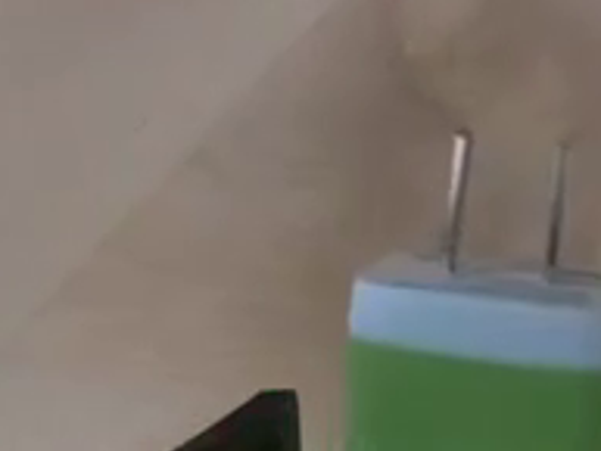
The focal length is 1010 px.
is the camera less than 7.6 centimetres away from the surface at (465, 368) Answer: No
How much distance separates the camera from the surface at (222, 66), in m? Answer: It's about 0.147 metres away.
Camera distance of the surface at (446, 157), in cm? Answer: That's 14.0 centimetres.
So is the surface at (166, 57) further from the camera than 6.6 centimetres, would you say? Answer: Yes
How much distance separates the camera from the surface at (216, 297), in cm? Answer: The camera is 15.2 centimetres from the surface at (216, 297).
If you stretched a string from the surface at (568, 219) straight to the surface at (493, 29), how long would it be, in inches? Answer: That's roughly 1.1 inches.
